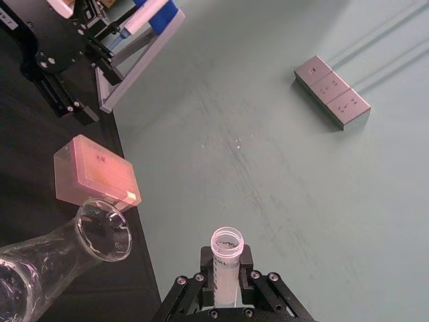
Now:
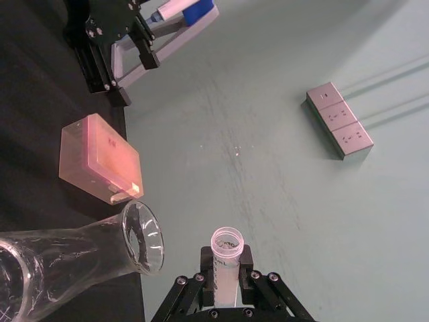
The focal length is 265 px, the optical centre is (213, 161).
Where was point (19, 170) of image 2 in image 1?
[15, 198]
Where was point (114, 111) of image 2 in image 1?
[106, 130]
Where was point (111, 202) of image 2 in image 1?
hidden
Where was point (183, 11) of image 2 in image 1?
[149, 22]
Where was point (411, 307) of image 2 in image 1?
out of view
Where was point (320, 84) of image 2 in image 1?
[306, 60]
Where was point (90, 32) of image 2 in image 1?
[43, 63]
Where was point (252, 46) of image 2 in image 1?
[234, 39]
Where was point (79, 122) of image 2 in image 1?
[67, 146]
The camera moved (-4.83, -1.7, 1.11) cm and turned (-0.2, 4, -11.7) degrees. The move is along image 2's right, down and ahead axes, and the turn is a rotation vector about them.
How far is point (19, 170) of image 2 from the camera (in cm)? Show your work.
In image 1: (15, 198)
Lens distortion: small
Corrected for the turn = (15, 198) rotated by (0.2, -4, 11.7) degrees = (-19, 154)
Parallax in x = -19 - 19 = -38 px
Pixels from centre = -19 - 213 = -232 px
Depth = (focal length · move right - pixels from centre · move ahead) / parallax = (265 · (-4.83) - (-232) · 1.11) / (-38) = (-1279.95 - (-257.52)) / (-38) = -1022.43 / (-38) = 26.9 cm
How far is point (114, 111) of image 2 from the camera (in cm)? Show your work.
In image 1: (106, 130)
Lens distortion: small
Corrected for the turn = (106, 130) rotated by (0.2, -4, 11.7) degrees = (93, 104)
Parallax in x = 93 - 114 = -21 px
Pixels from centre = 93 - 213 = -120 px
Depth = (focal length · move right - pixels from centre · move ahead) / parallax = (265 · (-4.83) - (-120) · 1.11) / (-21) = (-1279.95 - (-133.2)) / (-21) = -1146.75 / (-21) = 54.6 cm
